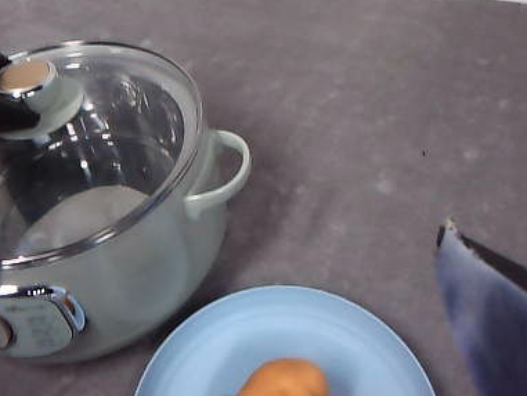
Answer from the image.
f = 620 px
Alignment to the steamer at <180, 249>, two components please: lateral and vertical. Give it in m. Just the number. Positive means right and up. [-0.027, -0.171]
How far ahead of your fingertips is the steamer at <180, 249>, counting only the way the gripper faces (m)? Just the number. 0.263
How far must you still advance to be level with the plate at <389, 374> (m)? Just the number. 0.224
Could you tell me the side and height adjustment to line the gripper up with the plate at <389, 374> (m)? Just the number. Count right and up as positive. [0.117, -0.246]
